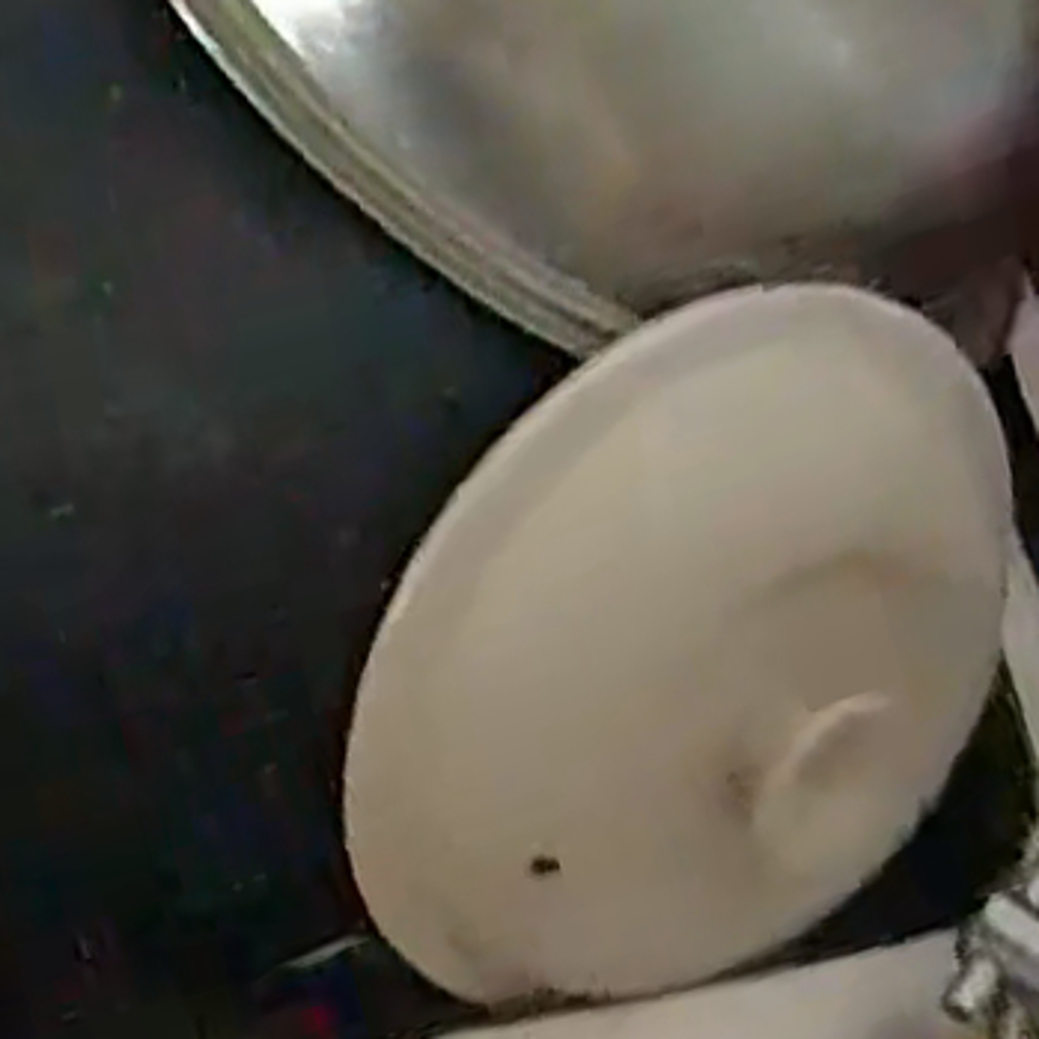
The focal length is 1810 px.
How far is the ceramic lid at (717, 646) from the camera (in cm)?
38.4
